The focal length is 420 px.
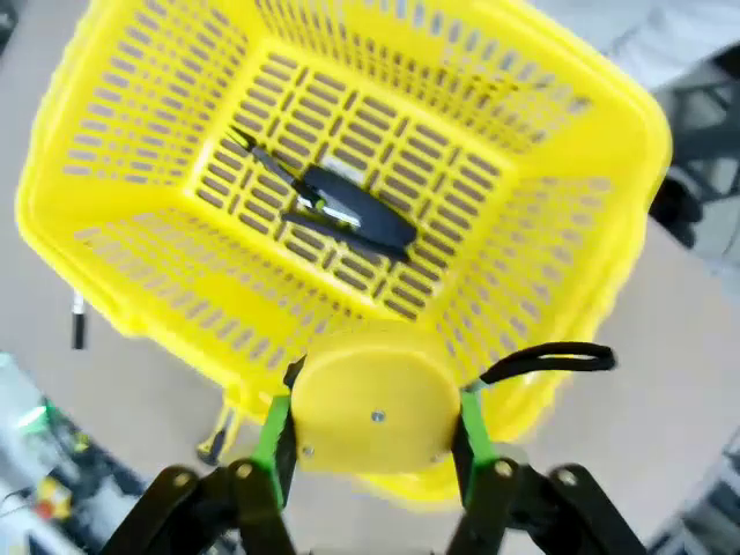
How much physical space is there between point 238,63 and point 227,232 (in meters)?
0.165

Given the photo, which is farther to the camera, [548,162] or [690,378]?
[690,378]

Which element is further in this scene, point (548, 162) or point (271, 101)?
point (271, 101)

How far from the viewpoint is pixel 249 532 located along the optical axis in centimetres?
7.6

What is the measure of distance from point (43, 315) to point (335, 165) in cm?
43.8

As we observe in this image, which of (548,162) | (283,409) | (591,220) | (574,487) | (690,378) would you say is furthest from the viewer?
(690,378)

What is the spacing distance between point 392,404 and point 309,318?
0.205 metres

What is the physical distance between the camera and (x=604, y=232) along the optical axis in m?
0.195

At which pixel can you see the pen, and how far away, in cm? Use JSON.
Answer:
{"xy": [273, 165], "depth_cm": 35.7}

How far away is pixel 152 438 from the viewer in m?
0.453

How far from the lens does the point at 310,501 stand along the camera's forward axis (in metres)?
0.445

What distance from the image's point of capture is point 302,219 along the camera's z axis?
35.5 centimetres

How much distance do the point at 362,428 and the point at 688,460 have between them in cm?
52.2

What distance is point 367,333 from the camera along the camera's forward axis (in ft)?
0.414

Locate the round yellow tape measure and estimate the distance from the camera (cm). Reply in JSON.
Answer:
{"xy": [374, 400], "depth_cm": 12.4}

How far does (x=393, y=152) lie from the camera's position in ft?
1.199

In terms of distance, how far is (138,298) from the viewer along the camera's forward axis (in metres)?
0.229

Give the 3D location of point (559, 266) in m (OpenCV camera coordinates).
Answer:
(0.107, -0.012, 0.224)

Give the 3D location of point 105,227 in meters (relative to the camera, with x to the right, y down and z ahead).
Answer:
(-0.201, -0.046, 0.274)
